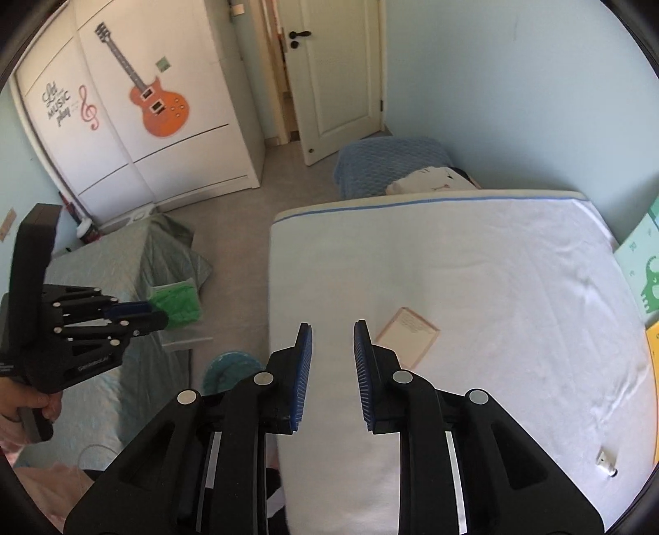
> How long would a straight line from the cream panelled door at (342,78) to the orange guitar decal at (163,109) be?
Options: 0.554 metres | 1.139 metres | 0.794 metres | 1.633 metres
1.139 metres
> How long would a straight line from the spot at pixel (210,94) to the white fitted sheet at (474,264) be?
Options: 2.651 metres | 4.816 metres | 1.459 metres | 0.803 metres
1.459 metres
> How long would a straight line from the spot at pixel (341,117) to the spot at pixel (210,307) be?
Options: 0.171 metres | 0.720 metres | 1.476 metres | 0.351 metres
1.476 metres
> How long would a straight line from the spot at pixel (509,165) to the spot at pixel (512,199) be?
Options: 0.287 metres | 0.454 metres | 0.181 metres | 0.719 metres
0.454 metres
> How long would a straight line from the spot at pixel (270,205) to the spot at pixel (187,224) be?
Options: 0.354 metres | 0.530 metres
0.530 metres
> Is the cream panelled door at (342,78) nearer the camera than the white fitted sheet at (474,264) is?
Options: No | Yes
No
